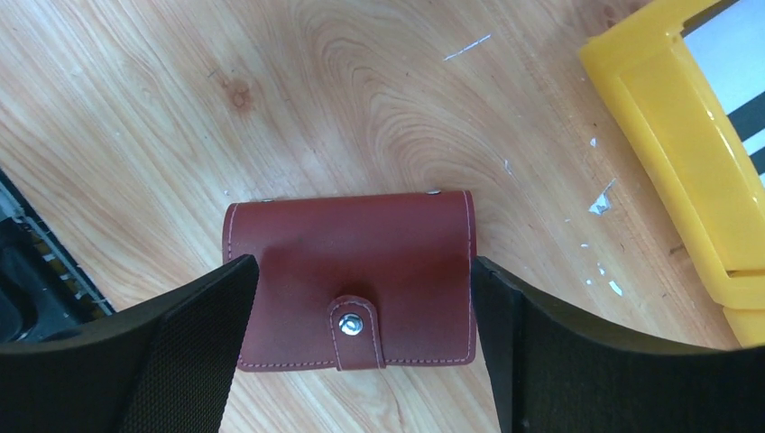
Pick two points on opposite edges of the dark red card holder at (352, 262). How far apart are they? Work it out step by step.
Physical span ≈ 7.3 cm
Edge pixels: (347, 197), (354, 369)
Span in the image = sqrt((354 - 347)^2 + (369 - 197)^2) = 172 px
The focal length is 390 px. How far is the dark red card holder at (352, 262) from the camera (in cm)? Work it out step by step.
Depth = focal length * physical span / span in the image = 390 * 7.3 / 172 = 16.6 cm
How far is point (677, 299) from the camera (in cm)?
18.3
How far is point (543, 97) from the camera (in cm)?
17.2
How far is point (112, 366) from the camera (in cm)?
6.9
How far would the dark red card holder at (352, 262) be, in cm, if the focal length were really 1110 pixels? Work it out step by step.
Depth = focal length * physical span / span in the image = 1110 * 7.3 / 172 = 47.1 cm
